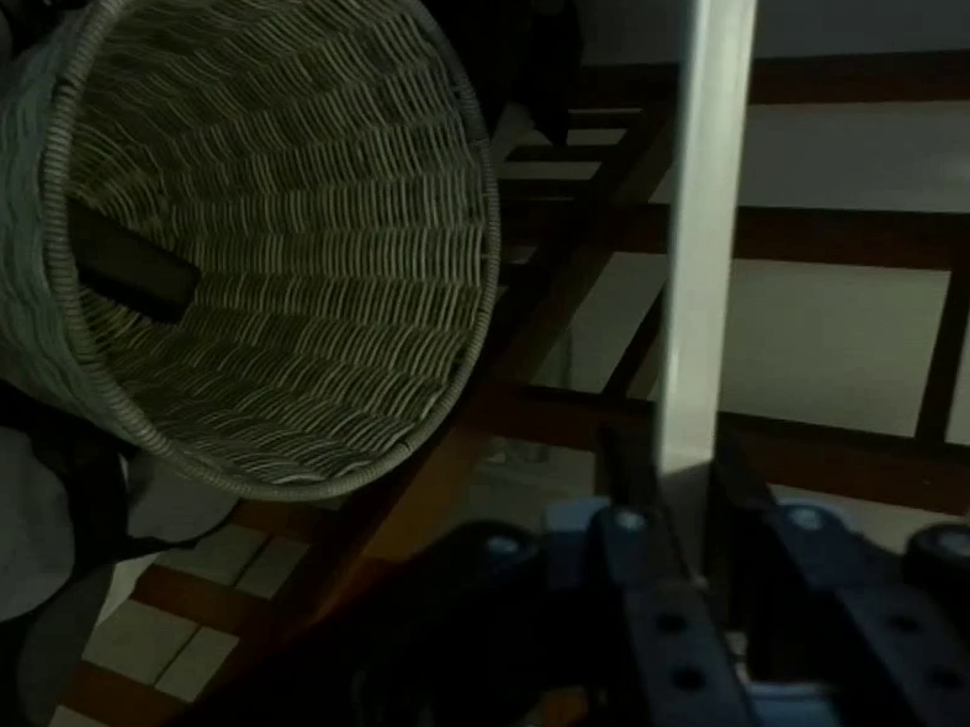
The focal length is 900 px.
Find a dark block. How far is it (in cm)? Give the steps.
Location: (131, 266)
Edge pixels: (109, 297), (140, 234)
Apparent span = √((140 - 109)² + (297 - 234)²) = 70 px
Physical span ≈ 4.7 cm
Distance from the camera = focal length × physical span / apparent span = 900 × 4.7 / 70 = 60.4 cm
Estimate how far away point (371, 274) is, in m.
0.590
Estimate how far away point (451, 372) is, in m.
0.540
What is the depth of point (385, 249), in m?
0.585
